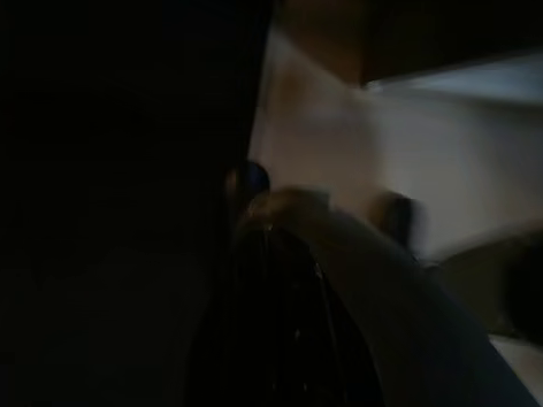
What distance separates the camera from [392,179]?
67.3 cm

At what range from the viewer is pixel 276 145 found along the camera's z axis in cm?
63.5

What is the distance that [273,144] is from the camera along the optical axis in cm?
63.4

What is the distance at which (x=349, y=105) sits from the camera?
64.8 cm

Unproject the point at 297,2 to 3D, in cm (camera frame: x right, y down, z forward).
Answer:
(3.4, -26.5, 61.0)

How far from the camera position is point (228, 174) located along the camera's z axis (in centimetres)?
62.2

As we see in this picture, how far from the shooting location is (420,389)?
79mm

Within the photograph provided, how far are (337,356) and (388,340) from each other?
1.6cm

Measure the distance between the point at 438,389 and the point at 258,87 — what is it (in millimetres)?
565

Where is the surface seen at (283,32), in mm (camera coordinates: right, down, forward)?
(15, -226, 611)

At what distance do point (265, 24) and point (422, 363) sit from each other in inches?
22.94

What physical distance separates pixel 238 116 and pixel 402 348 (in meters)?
0.55

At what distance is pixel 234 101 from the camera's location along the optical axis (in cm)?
60.9

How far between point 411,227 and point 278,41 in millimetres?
325

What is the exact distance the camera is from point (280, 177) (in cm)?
64.4

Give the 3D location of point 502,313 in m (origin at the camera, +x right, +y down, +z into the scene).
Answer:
(0.167, 0.080, 0.349)

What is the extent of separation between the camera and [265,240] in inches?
3.82
